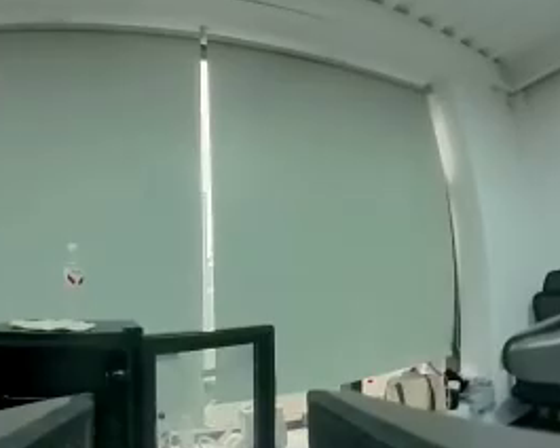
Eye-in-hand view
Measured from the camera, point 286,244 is 1.67 m away.
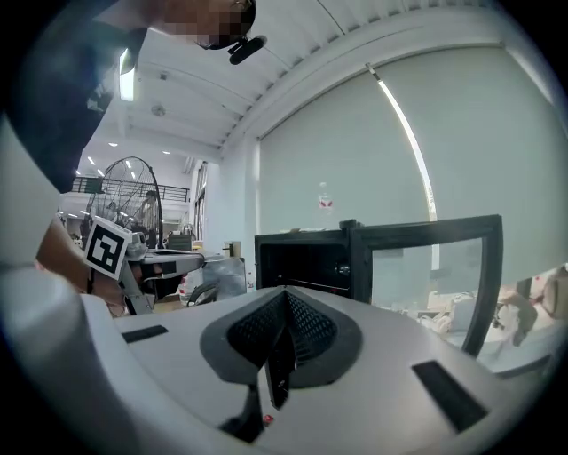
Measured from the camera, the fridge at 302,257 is 0.46 m away.
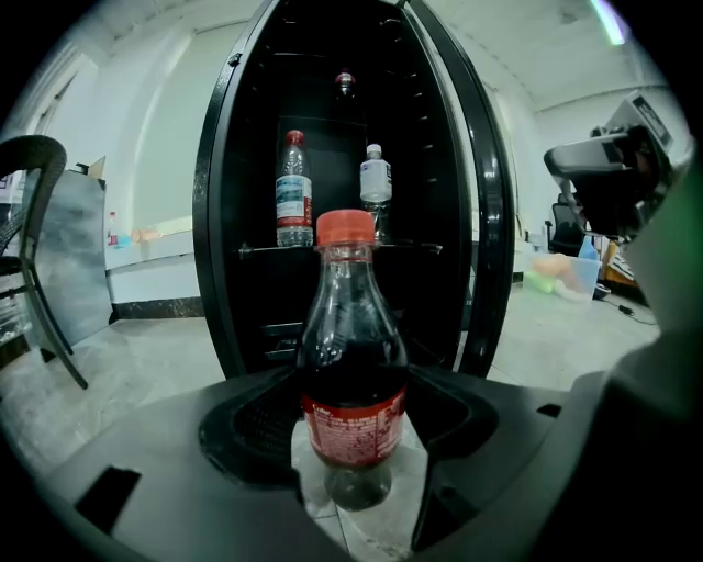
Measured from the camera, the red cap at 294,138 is 0.24 m away.
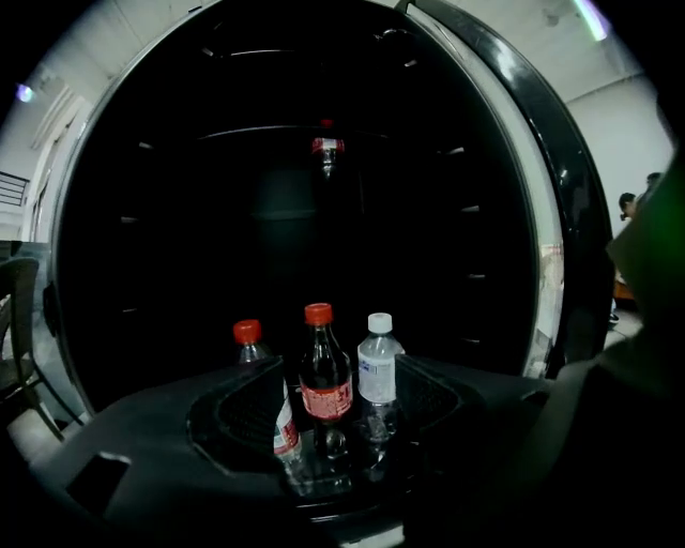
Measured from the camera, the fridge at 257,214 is 0.32 m away.
